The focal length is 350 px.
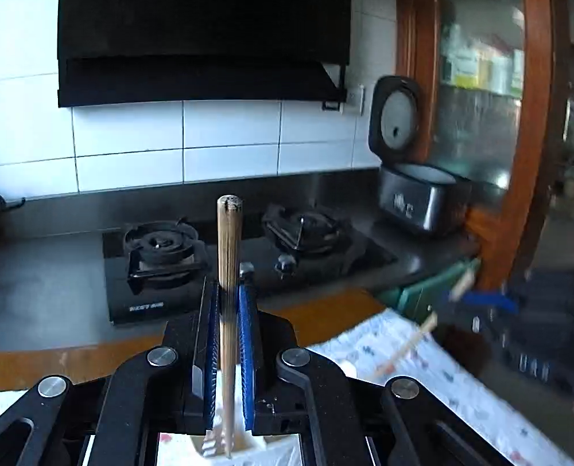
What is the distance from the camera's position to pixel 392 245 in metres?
1.049

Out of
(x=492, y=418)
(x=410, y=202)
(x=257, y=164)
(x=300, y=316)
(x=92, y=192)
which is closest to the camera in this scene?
(x=492, y=418)

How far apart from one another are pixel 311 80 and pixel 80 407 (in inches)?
45.13

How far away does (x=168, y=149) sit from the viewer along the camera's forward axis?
99.8 centimetres

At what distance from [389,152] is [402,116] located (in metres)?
0.144

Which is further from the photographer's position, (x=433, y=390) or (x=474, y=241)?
(x=474, y=241)

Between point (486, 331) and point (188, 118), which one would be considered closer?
point (486, 331)

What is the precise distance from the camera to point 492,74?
39.02 inches

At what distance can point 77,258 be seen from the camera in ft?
2.624

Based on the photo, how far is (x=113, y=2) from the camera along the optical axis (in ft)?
2.178

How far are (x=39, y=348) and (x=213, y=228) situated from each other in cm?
62.6

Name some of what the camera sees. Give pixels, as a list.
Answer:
- pale chopstick (227,264)

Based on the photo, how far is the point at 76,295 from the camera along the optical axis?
67.2 centimetres

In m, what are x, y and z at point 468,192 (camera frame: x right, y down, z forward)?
(0.621, -0.119, 1.084)

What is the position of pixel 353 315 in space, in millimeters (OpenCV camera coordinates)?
(140, 171, 714)

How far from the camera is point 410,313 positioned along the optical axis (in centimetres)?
94.4

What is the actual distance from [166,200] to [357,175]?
74.1cm

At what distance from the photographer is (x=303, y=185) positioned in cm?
125.4
